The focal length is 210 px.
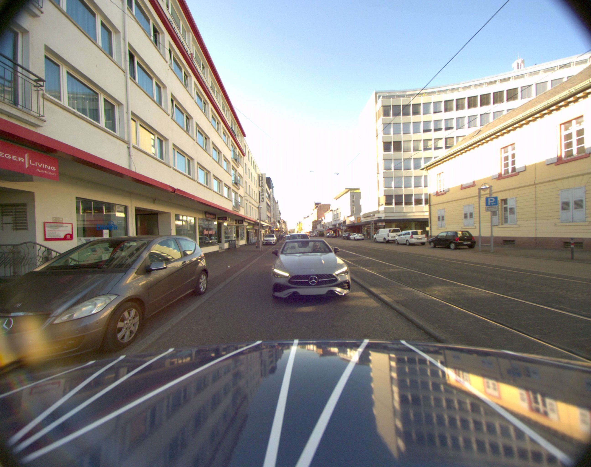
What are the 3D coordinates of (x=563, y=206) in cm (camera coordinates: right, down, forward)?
(1629, -179, 1268)

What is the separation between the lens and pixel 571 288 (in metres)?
5.38

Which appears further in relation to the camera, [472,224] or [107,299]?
[472,224]

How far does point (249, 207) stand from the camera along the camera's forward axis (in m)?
32.5

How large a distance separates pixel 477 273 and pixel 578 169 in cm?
1198

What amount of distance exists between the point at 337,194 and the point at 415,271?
67.3 metres

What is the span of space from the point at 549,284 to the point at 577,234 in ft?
37.1

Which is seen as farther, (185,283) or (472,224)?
(472,224)

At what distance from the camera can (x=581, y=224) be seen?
11835mm

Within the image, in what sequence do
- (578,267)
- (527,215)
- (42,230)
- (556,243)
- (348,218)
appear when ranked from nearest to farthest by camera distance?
(42,230), (578,267), (556,243), (527,215), (348,218)

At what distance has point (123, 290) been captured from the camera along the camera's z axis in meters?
3.02

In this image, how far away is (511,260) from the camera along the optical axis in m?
10.9

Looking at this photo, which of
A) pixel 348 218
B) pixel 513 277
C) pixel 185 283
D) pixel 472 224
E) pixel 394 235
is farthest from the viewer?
pixel 348 218

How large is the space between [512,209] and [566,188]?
10.4ft

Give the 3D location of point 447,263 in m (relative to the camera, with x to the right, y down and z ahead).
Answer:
(7.11, 1.32, 9.75)

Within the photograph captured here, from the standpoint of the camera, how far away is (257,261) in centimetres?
1311

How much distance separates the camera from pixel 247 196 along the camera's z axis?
31766 millimetres

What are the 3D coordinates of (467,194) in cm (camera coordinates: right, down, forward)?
(1601, -384, 1948)

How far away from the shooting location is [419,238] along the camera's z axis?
21401 mm

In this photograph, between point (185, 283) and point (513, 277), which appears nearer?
point (185, 283)

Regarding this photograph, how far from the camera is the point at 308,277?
4329 millimetres

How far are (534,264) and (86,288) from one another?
15331 millimetres

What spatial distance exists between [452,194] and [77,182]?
2719 cm
